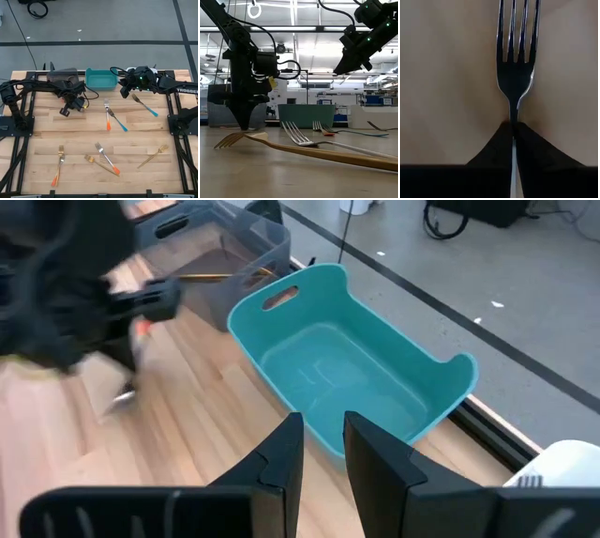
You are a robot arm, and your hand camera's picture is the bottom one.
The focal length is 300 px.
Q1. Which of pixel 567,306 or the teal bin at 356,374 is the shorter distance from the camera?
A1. The teal bin at 356,374

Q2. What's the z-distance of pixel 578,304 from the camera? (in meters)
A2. About 1.531 m

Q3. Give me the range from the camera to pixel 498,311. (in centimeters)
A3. About 153.5 cm

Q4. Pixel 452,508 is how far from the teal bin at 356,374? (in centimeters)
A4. About 29.1 cm

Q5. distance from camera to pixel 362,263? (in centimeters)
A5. About 185.2 cm

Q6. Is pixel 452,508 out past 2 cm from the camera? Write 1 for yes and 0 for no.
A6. 1

